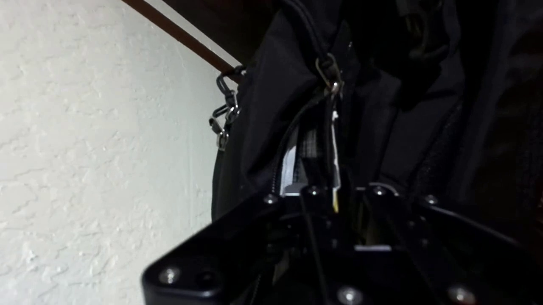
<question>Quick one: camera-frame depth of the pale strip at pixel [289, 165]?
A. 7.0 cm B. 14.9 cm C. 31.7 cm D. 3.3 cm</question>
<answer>B</answer>
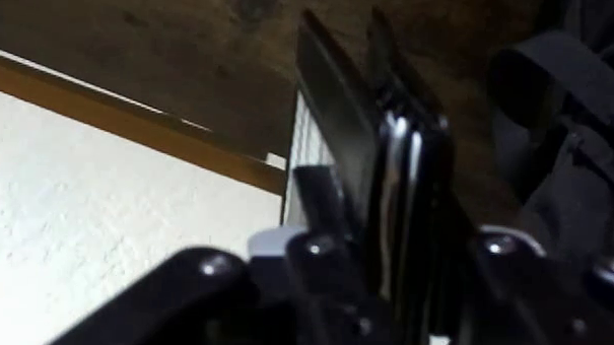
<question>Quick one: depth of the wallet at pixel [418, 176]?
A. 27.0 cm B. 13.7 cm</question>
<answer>B</answer>
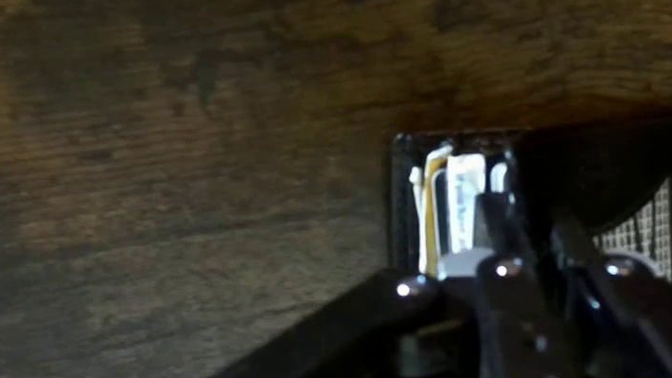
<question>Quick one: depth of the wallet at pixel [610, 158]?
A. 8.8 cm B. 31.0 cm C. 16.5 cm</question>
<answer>C</answer>
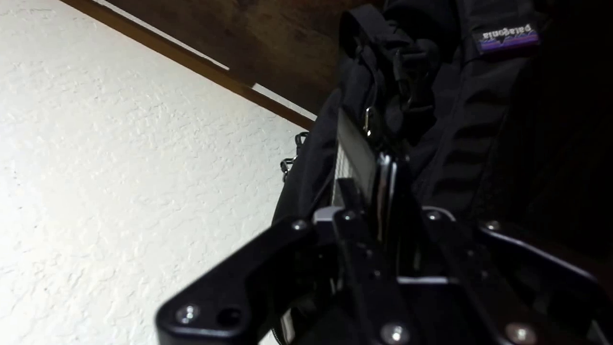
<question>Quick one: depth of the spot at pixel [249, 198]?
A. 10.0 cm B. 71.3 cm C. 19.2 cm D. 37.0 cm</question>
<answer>D</answer>
